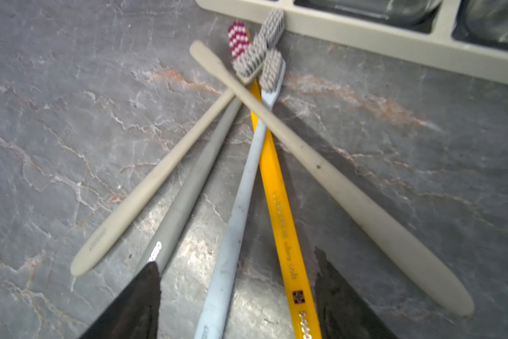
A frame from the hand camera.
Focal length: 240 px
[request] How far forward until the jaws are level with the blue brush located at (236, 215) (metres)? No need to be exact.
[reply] Around 0.04 metres
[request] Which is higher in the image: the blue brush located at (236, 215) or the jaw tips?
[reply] The blue brush located at (236, 215)
